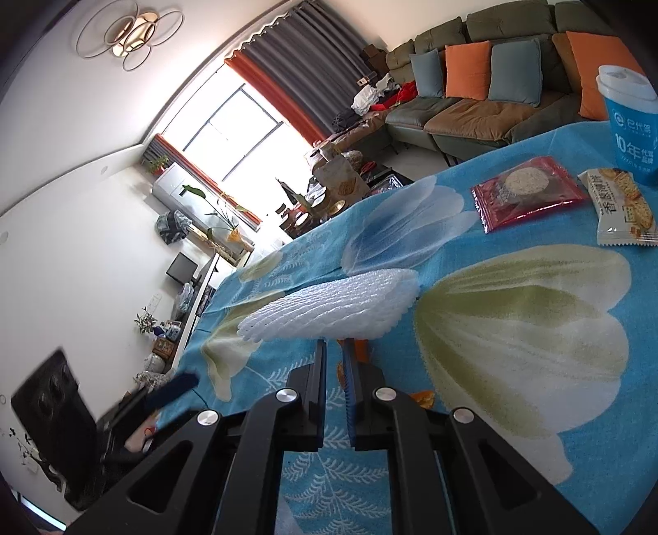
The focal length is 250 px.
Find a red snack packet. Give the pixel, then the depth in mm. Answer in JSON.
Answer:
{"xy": [531, 191], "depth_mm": 121}

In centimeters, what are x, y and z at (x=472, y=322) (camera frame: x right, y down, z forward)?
(7.2, 1.9, 11.4)

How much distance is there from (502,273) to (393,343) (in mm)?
74

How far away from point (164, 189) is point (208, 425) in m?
3.617

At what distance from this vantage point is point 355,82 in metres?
2.526

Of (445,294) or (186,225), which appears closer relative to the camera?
(445,294)

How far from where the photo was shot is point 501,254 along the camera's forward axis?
0.398 ft

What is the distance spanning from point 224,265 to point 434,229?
2.995 metres

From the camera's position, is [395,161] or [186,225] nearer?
[395,161]

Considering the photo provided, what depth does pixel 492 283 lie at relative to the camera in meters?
0.117

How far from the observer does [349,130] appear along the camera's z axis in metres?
2.017

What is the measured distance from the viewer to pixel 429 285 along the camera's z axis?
0.145m

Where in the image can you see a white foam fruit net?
[329,309]

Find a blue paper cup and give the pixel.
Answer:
(629, 124)

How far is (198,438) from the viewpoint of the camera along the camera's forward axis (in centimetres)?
5.5

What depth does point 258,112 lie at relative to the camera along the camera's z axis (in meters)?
2.893

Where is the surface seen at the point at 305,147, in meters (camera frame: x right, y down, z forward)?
(-0.388, -2.048, 3.358)

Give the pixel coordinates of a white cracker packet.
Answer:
(621, 208)

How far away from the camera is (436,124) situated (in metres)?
1.082

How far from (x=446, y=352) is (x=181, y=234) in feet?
11.008
